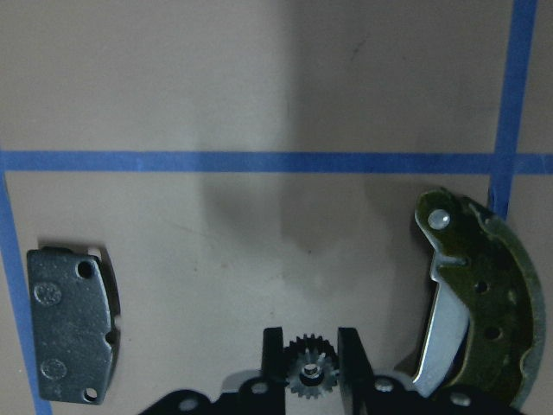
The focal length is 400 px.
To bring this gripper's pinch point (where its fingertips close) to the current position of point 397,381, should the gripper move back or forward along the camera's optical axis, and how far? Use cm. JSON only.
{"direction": "back", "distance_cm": 4.6}

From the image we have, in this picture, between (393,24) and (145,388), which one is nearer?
(393,24)

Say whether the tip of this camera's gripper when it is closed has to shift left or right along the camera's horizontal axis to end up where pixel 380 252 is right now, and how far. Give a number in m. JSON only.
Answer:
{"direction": "right", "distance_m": 0.039}

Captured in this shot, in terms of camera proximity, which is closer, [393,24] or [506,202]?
[393,24]

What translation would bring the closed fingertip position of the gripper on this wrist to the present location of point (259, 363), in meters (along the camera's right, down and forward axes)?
(-0.023, 0.029, 0.064)

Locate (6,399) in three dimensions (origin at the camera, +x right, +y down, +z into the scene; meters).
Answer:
(-0.161, 0.112, 0.235)

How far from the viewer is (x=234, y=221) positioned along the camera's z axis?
0.199m

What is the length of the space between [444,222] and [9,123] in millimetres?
205

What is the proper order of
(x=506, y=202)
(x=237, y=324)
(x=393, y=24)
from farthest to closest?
(x=237, y=324) > (x=506, y=202) > (x=393, y=24)

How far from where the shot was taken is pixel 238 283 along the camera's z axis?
20.9cm

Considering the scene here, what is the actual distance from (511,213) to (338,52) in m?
0.114

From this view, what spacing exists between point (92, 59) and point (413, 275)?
0.604 feet

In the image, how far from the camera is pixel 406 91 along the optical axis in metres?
0.179

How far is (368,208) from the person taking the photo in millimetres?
195

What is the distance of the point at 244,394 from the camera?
0.360ft

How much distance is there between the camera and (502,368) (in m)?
0.196

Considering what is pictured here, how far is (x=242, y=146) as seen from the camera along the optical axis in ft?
0.619

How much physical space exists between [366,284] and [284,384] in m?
0.101

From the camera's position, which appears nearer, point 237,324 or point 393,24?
point 393,24

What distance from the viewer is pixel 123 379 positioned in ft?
0.751

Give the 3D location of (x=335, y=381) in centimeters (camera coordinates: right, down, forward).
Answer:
(1.7, 5.0, 11.7)

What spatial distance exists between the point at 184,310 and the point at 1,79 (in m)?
0.141

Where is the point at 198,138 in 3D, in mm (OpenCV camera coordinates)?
(-38, -33, 188)

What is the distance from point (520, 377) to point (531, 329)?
0.085 feet

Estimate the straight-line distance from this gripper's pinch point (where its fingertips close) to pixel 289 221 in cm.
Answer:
6.4

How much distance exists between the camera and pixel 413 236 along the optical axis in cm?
19.9

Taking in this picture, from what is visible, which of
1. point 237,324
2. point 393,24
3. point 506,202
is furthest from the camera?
point 237,324
